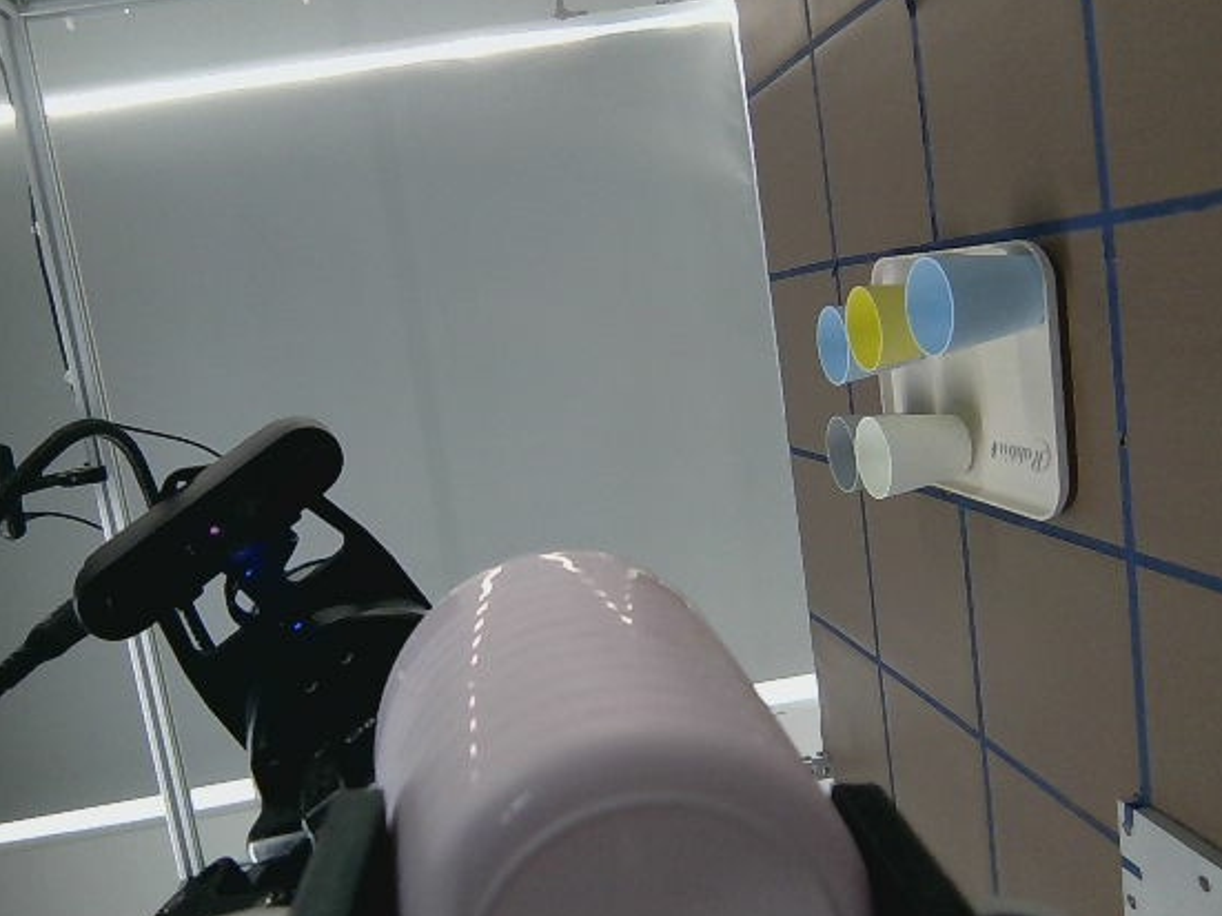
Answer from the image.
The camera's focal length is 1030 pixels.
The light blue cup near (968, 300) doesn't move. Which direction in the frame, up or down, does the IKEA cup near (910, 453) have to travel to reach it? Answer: Up.
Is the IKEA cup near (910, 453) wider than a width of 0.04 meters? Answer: Yes.
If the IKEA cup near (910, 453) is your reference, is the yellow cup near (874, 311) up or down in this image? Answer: Up.
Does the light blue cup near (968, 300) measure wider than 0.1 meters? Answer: No.
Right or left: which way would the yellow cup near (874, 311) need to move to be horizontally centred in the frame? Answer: Left.
